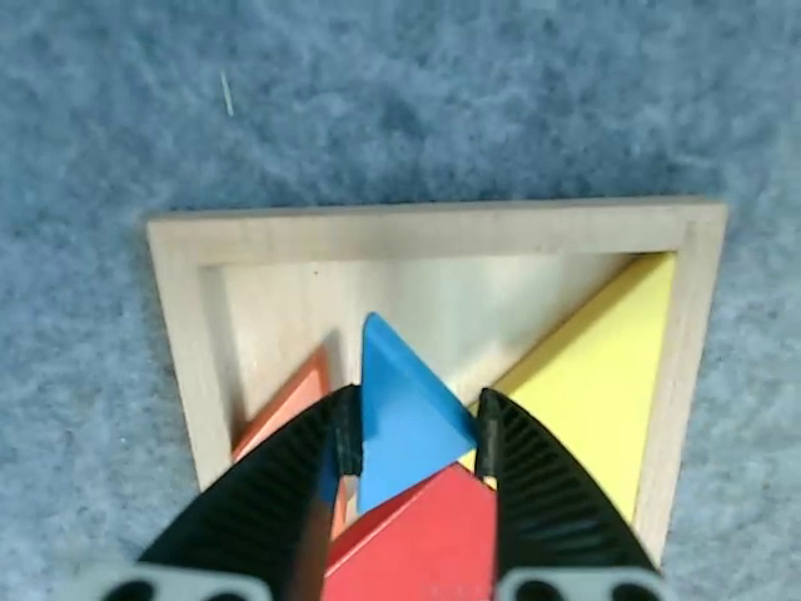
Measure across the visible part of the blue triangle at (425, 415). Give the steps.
Physical size ≈ 2.3 cm
Edges: (361, 413), (472, 417)
Size in pixels = √((472 - 361)² + (417 - 413)²) = 111 px
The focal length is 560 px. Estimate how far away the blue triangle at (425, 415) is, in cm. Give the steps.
Depth = focal length × physical size / size in pixels = 560 × 2.3 / 111 = 11.6 cm
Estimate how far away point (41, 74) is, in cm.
11.0
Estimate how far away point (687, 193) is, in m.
0.12
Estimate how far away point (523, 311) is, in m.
0.13
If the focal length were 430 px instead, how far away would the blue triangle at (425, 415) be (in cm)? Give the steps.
Depth = focal length × physical size / size in pixels = 430 × 2.3 / 111 = 8.9 cm
